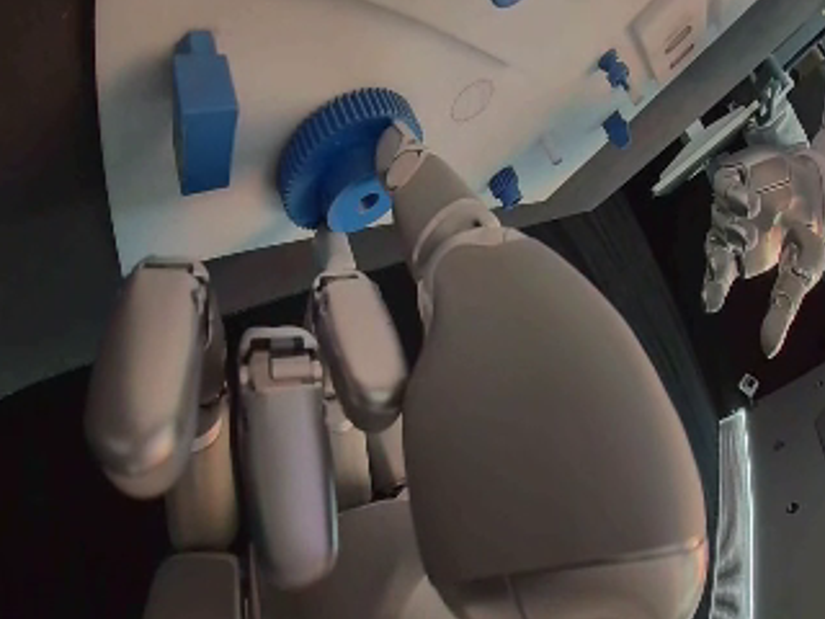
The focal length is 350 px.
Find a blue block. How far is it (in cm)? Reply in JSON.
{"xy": [204, 107], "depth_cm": 5.7}
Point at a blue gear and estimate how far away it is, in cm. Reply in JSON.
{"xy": [344, 158], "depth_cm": 11.7}
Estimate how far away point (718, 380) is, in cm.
230.8
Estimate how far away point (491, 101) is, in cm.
16.0
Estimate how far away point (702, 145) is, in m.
1.127
